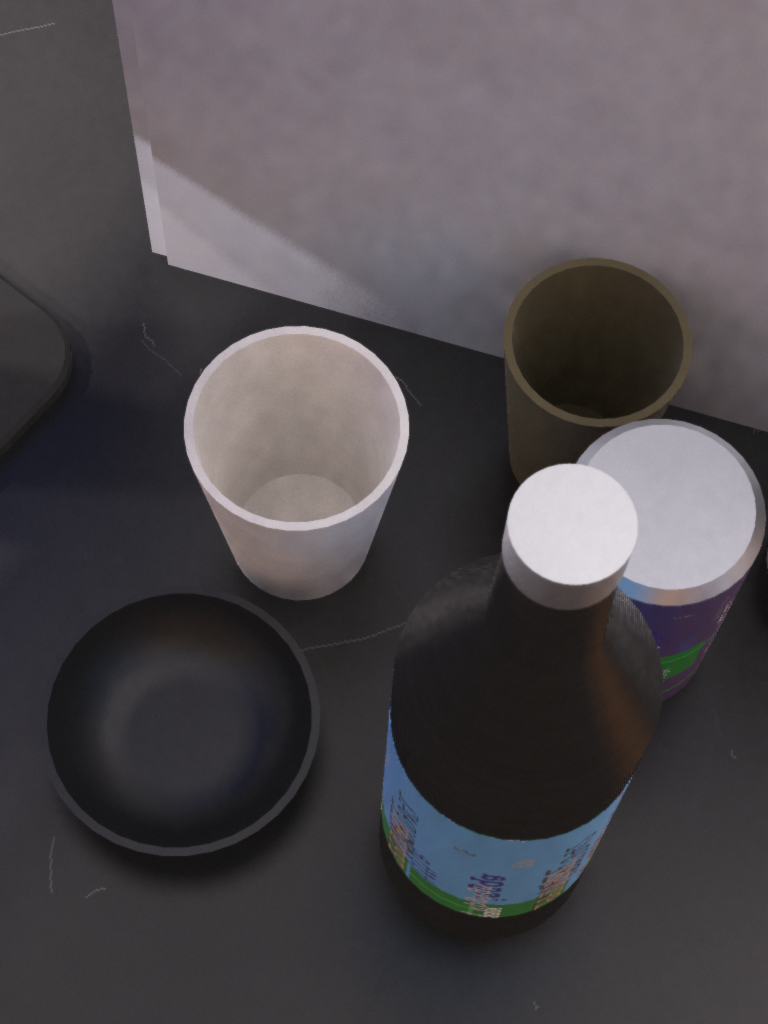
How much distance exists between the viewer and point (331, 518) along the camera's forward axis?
693 mm

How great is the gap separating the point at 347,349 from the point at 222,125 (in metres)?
0.092

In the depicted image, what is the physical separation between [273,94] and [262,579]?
17.9 centimetres

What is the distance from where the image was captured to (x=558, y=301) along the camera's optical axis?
0.751 metres

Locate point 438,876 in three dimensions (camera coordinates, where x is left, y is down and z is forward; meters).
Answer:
(-0.018, 0.118, 0.672)

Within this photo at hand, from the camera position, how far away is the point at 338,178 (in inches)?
29.20

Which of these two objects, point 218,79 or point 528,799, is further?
point 218,79

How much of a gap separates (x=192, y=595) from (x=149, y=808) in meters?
0.079

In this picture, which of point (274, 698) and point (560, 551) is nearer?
point (560, 551)

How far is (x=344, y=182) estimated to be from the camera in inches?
29.25

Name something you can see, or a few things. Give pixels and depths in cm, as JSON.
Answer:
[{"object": "bowl", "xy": [179, 720], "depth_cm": 76.5}, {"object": "bottle", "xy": [519, 713], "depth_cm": 54.1}]

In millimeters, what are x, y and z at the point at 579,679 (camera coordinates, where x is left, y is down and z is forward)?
(-50, 43, 534)

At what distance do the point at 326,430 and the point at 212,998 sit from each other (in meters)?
0.209

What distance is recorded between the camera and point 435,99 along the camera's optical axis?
0.679 m

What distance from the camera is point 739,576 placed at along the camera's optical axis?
2.193 ft

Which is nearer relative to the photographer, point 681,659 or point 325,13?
point 325,13

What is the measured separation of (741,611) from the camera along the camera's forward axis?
2.593 feet

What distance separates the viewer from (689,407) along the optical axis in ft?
2.691
